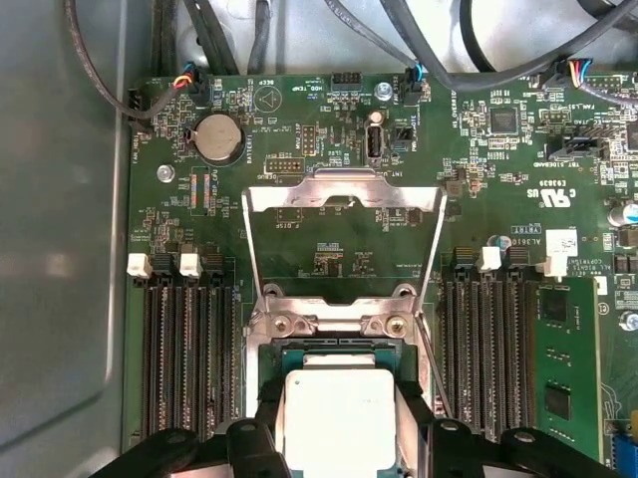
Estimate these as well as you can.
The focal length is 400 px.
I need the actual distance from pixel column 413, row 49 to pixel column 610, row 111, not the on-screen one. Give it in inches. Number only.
3.8
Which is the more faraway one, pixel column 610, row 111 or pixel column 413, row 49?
pixel column 610, row 111
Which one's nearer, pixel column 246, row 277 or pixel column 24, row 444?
pixel column 24, row 444
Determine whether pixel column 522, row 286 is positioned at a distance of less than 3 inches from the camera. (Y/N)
N
